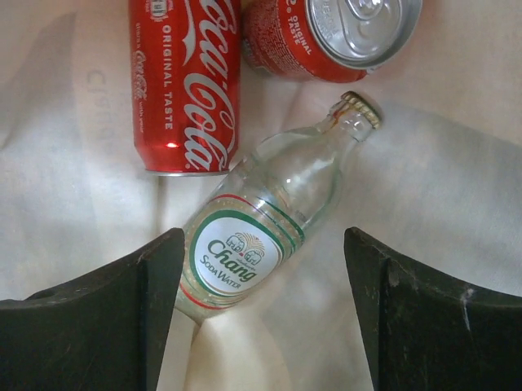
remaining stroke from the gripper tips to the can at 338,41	6cm
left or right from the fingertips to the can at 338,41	right
